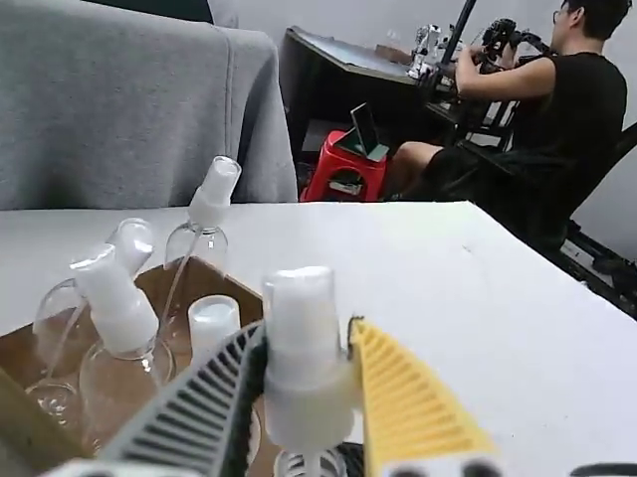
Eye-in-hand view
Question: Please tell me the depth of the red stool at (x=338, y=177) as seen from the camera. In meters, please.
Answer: approx. 1.670 m

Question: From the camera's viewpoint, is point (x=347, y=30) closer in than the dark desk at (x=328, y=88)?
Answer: no

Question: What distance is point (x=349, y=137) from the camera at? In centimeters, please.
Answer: approx. 162.0 cm

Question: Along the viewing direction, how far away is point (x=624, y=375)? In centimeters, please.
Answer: approx. 44.2 cm

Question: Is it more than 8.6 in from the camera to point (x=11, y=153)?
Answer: yes

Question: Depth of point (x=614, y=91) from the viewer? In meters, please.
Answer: approx. 1.326 m

